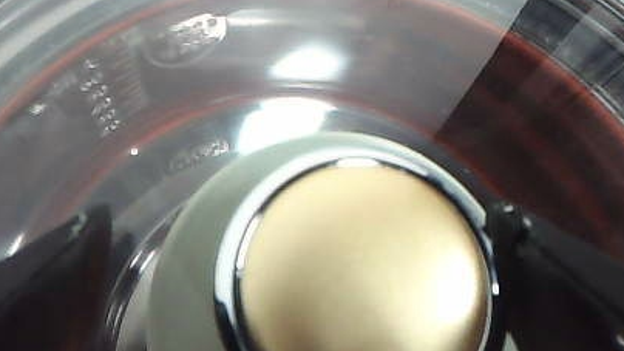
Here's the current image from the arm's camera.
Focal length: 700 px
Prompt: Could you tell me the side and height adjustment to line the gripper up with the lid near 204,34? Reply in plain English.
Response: 1.2 in left and 0.3 in up should do it.

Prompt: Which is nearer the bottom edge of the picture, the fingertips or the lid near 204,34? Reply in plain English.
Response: The fingertips are closer to the bottom edge than the lid near 204,34.

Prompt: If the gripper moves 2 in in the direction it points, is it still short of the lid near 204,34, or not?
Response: Yes.

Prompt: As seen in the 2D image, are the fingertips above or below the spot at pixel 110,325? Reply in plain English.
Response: The fingertips appear above the spot at pixel 110,325 in the 2D image.

